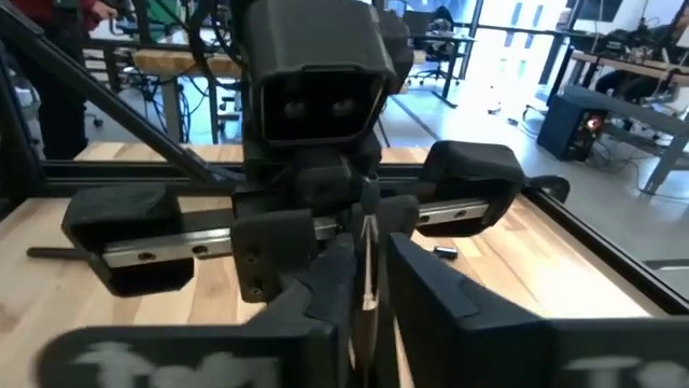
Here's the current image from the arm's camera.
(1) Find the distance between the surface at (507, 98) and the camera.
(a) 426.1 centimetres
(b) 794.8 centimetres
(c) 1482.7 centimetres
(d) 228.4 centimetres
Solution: a
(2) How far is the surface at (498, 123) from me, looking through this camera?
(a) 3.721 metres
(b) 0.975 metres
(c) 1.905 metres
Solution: a
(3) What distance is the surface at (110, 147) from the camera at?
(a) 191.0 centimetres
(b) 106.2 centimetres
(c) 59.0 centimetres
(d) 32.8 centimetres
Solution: c
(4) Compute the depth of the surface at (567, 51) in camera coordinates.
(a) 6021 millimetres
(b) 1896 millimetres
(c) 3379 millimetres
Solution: c
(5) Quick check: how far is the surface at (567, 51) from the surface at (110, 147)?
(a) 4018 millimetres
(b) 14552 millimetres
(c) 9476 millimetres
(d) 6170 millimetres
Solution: a
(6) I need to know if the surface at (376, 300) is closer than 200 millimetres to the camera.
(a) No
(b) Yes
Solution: b
